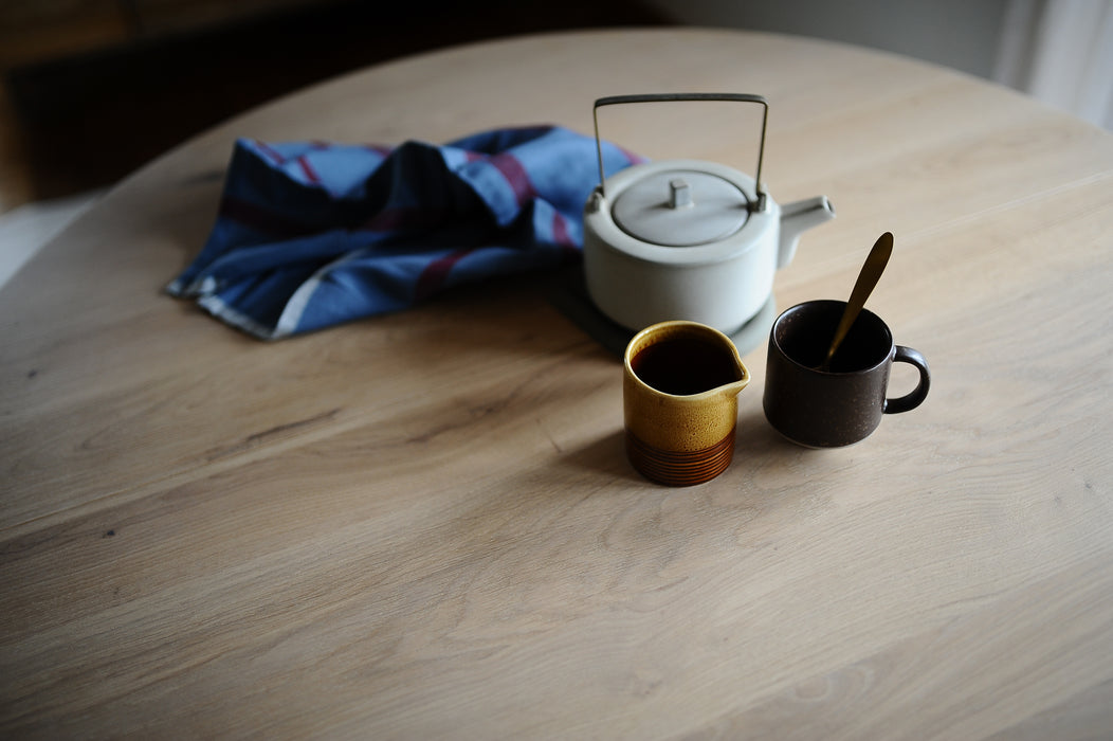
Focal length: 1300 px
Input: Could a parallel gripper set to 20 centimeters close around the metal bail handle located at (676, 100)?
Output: Yep
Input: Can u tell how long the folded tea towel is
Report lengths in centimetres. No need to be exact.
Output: 38
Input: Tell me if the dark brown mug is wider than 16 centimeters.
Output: Nope
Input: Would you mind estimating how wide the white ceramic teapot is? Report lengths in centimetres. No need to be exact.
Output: 17
